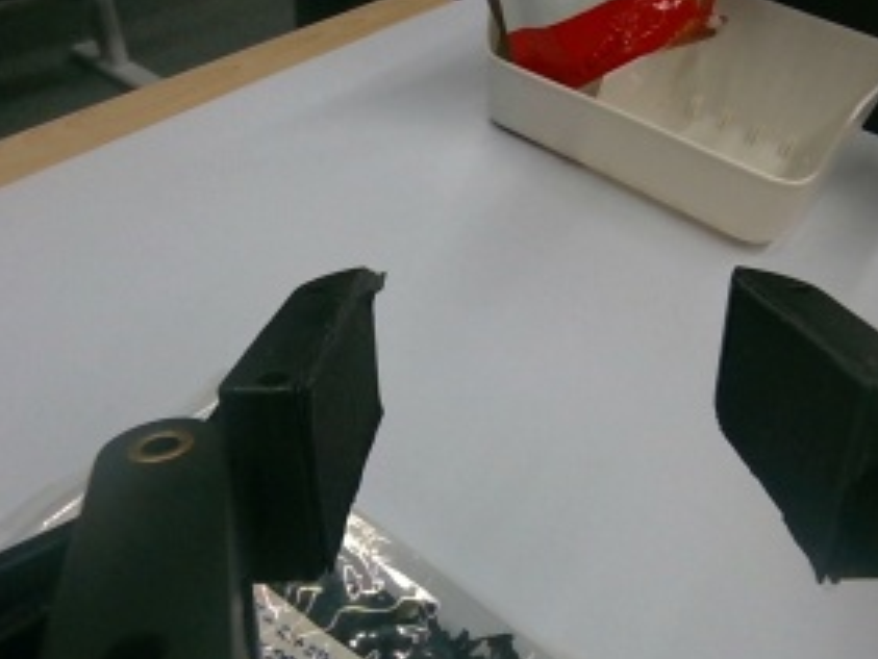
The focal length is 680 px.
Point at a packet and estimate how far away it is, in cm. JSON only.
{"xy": [582, 23], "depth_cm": 42.1}
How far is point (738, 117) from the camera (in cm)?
49.0
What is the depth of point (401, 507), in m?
0.259
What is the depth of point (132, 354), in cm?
29.2
